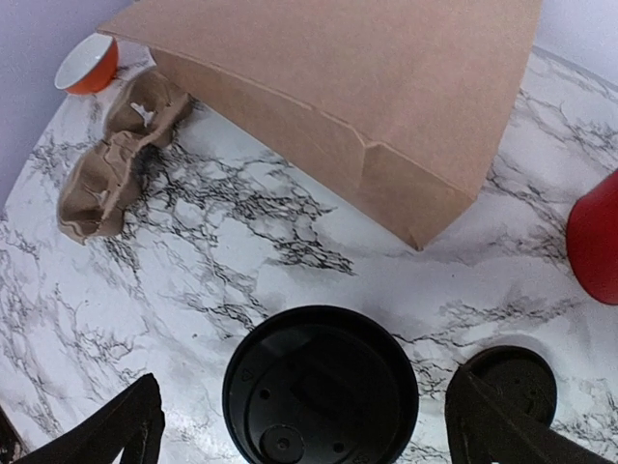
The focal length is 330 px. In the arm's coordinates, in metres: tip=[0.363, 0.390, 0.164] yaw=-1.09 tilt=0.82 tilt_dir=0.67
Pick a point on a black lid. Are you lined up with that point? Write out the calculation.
Black lid: pixel (321, 389)
Spot straight below the gripper: (319, 386)
Error right in the image ≈ 0.001 m
Error up in the image ≈ 0.000 m
Image right, in the arm's axes = (cos(yaw), sin(yaw)) = (cos(-1.09), sin(-1.09)) = (0.462, -0.887)
Image up, in the arm's axes = (-sin(yaw), cos(yaw)) = (0.887, 0.462)
Move = error right * image right + error up * image up = 0.001 * (0.462, -0.887) + 0.000 * (0.887, 0.462) = (0.000, -0.001) m
Goal = tip + move = (0.363, 0.390) + (0.000, -0.001) = (0.363, 0.389) m
Length of the move = sqrt(0.000^2 + (-0.001)^2) = 0.001 m
Lined up (within 0.02 m)? 0.001 < 0.02, so yes
